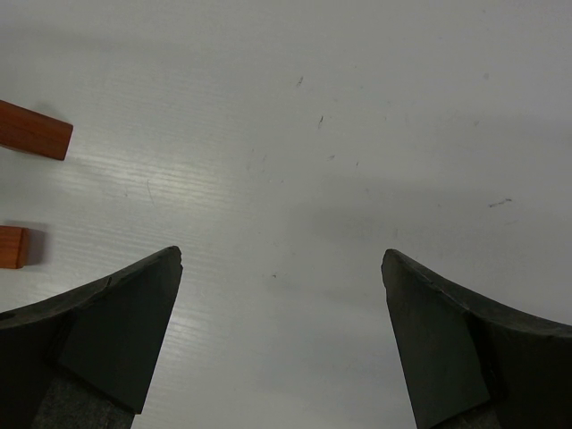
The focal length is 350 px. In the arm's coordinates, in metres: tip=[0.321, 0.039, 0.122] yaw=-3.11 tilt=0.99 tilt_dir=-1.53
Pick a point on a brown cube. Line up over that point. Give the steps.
Brown cube: pixel (14, 239)
Where the gripper would land: (289, 254)
Gap right in the image ≈ -0.194 m
Gap up in the image ≈ 0.009 m
Image right, in the arm's axes = (cos(yaw), sin(yaw)) = (cos(-3.11), sin(-3.11)) = (-1.000, -0.032)
Image up, in the arm's axes = (-sin(yaw), cos(yaw)) = (0.032, -1.000)
Move = gap right · image right + gap up · image up = -0.194 · (-1.000, -0.032) + 0.009 · (0.032, -1.000) = (0.194, -0.003) m
New position = tip + move = (0.321, 0.039) + (0.194, -0.003) = (0.515, 0.036) m
Distance to move = √(0.194² + (-0.003)²) = 0.194 m
Lined up before the move (within 0.02 m)? 0.194 ≥ 0.02, so no
